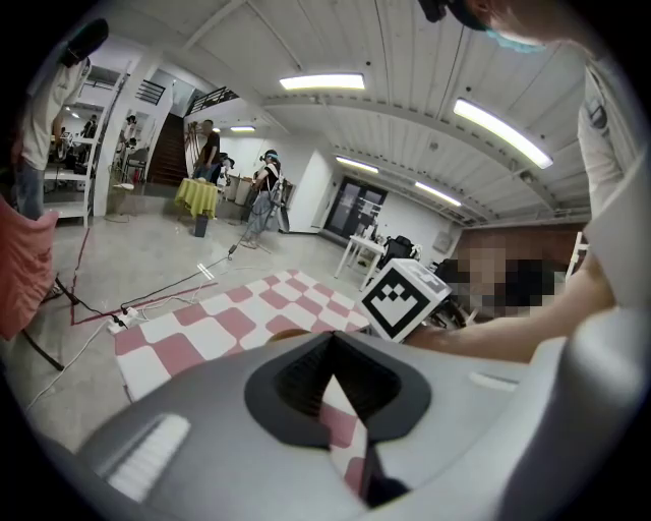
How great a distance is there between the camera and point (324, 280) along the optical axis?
94.51 inches

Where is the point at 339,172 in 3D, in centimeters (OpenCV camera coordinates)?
(35.5, -299.7, 487.6)

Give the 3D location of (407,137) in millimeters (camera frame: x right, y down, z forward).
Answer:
(1465, -2267, 2230)

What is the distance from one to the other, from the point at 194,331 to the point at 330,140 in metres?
4.815

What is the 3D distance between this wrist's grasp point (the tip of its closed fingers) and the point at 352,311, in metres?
0.460

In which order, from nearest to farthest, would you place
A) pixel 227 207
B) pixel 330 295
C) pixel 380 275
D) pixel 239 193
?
1. pixel 380 275
2. pixel 330 295
3. pixel 227 207
4. pixel 239 193

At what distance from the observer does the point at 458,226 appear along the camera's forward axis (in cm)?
412.5

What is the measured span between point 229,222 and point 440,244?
6.077 m

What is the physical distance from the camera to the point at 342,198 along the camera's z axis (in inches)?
199.42

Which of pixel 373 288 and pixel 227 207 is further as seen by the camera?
pixel 227 207

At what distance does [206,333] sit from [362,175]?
5542 millimetres

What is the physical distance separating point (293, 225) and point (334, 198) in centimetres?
195.9

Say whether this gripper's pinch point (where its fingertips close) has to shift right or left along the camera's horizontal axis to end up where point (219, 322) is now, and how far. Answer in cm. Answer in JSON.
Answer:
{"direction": "left", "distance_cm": 23.8}

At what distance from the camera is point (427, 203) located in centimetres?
420.1

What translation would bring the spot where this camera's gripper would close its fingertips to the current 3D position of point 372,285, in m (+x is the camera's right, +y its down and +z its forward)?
(0.039, -0.025, 0.048)

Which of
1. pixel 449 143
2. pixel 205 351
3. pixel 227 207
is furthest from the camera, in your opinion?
pixel 227 207

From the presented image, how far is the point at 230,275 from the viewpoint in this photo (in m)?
1.499

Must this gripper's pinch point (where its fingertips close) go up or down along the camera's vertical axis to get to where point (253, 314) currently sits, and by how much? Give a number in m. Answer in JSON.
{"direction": "down", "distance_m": 0.083}

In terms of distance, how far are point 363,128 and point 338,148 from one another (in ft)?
4.789

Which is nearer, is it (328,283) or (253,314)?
(253,314)

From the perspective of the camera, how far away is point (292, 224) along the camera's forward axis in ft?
13.570

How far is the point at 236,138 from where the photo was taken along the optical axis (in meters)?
3.858

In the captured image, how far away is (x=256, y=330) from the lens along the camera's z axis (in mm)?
301

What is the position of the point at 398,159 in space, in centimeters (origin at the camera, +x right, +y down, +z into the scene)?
(167.2, -241.2, 312.9)

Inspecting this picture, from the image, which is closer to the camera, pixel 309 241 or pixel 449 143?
pixel 449 143

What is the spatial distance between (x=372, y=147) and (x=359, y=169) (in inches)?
53.65

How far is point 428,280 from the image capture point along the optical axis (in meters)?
0.141
